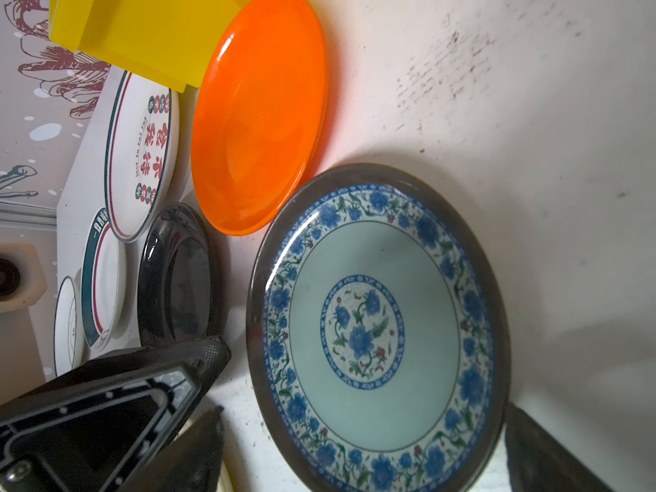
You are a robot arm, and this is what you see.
I want to know the distance between the gripper fingertips and the blue-patterned plate at pixel (379, 333).
(1) 4.8 centimeters (2) 2.7 centimeters
Answer: (1)
How far do I shift left or right to line up with the black plate at pixel (179, 272)?
(1) 17.2 centimeters right (2) 17.2 centimeters left
Answer: (2)
Relative to my fingertips, how far to the side is the yellow plastic bin at pixel (156, 38)?
(1) 15.7 centimeters right (2) 15.7 centimeters left
Answer: (2)
How far in front of the end effector tip, along its axis, is the round glossy orange plate at pixel (258, 120)?
(1) 17.3 centimeters (2) 10.1 centimeters (3) 5.9 centimeters
Answer: (1)
Q: lateral offset of the round glossy orange plate at pixel (258, 120) from the end effector's fingertips.
(1) 7.6 centimeters right (2) 7.6 centimeters left
Answer: (2)
Give me the depth of the yellow plastic bin at pixel (156, 38).
(1) 22.4 centimeters (2) 41.4 centimeters
Answer: (1)
In the end effector frame, what up/down move lines me up with the yellow plastic bin at pixel (156, 38)?
(1) 12.6 centimeters up (2) 12.6 centimeters down
Answer: (1)
